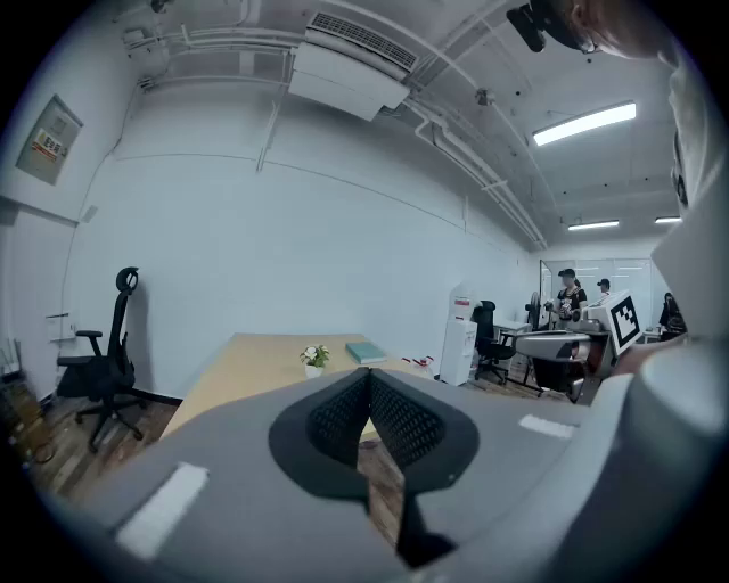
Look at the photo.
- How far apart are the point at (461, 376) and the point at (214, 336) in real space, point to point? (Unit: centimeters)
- 266.2 cm or so.
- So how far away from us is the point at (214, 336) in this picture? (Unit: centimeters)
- Close to 100.3 cm.
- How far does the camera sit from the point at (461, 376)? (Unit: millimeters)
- That's 1951 mm.
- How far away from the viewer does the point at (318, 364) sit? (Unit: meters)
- Roughly 0.641 m.
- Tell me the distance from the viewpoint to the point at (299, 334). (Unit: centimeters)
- About 130.8 cm from the camera.
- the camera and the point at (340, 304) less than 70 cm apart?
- no
